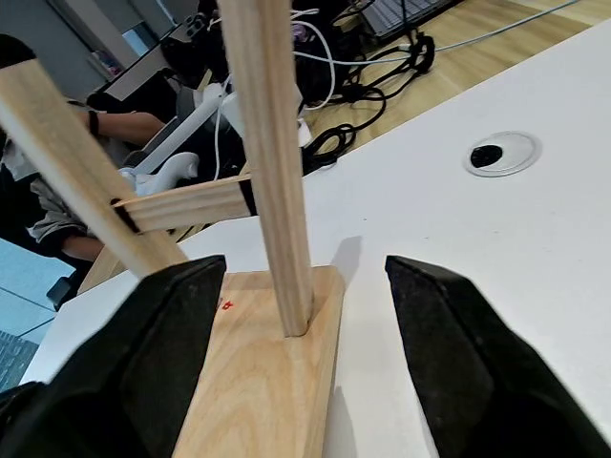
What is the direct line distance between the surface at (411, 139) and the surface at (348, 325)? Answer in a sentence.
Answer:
The actual distance between the surface at (411, 139) and the surface at (348, 325) is close to 232 mm.
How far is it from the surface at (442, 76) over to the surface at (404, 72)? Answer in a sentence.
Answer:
A straight line from the surface at (442, 76) to the surface at (404, 72) would be 77 mm long.
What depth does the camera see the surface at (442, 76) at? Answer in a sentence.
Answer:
The range from the camera to the surface at (442, 76) is 399 mm.
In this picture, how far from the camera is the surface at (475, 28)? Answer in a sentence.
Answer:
The estimated depth of the surface at (475, 28) from the camera is 432 mm.
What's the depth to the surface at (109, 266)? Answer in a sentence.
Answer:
The surface at (109, 266) has a depth from the camera of 589 mm.
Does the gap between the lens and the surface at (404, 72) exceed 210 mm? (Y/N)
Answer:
Y
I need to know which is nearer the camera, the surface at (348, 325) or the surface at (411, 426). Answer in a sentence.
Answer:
Of the surface at (411, 426) and the surface at (348, 325), the one nearer the lens is the surface at (411, 426).
